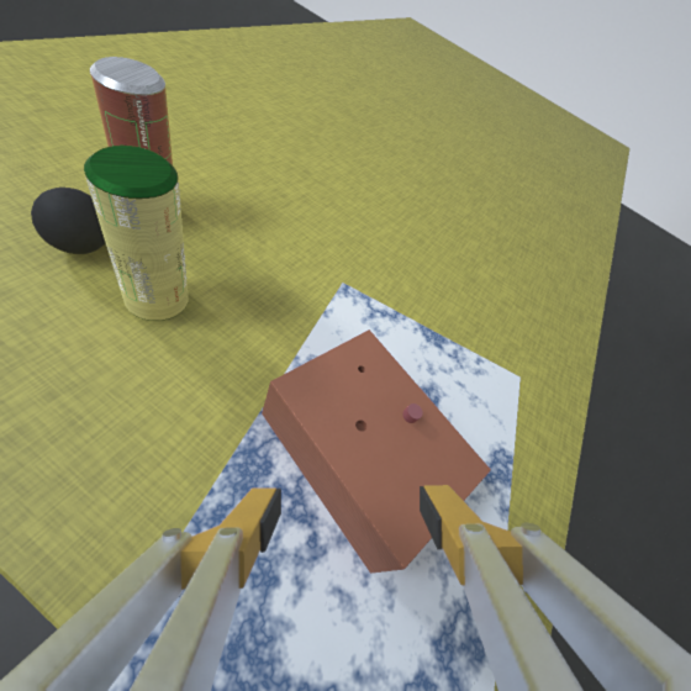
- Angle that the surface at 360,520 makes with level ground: 89 degrees
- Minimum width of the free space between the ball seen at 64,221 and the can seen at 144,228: 1.6 in
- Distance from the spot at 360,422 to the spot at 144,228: 7.9 in
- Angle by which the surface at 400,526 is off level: 0 degrees
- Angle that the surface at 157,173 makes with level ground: 0 degrees
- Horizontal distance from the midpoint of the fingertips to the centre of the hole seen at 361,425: 3.2 in
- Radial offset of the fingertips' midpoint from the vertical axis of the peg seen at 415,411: 4.5 in
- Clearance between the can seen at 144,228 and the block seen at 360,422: 4.8 in
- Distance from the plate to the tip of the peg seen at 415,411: 0.4 in
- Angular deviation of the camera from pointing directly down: 38 degrees
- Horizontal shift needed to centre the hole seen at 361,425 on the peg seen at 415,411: 1.7 in
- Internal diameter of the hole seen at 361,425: 0.3 in
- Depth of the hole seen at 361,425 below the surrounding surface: 0.2 in
